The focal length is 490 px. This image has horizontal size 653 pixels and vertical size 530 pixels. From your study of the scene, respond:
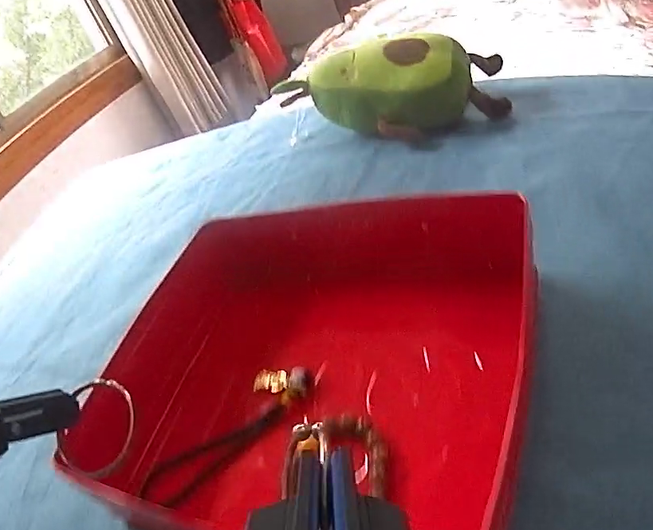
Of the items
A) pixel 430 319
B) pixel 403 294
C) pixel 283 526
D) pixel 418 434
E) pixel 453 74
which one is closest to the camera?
pixel 283 526

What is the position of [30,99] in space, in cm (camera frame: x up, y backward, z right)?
(68.1, -156.6, -112.0)

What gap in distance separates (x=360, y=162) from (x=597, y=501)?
1.309 ft

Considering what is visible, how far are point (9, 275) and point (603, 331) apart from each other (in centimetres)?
83.9

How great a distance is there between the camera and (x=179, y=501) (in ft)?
0.894

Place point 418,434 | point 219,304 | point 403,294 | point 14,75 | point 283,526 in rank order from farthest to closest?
point 14,75
point 219,304
point 403,294
point 418,434
point 283,526

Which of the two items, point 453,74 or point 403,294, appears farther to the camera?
point 453,74

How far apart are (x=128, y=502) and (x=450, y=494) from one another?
16.2cm

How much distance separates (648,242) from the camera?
0.967 ft

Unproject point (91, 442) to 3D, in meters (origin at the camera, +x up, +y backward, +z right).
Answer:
(-0.109, -0.272, -0.151)

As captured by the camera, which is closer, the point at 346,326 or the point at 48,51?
the point at 346,326

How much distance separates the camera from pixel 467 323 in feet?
0.998

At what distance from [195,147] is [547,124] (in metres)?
0.543

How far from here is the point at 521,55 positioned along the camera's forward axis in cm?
145.3

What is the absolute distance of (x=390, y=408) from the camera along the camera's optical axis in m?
0.276

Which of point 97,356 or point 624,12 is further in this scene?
point 624,12

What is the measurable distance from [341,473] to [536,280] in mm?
216

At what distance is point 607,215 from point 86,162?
182.1 cm

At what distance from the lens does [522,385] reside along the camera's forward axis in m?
0.196

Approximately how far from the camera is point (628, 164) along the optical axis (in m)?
0.365

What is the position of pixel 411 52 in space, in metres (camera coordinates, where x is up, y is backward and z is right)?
(0.229, -0.483, 0.089)

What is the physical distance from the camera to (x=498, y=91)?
0.541 metres

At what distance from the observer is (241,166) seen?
0.624m
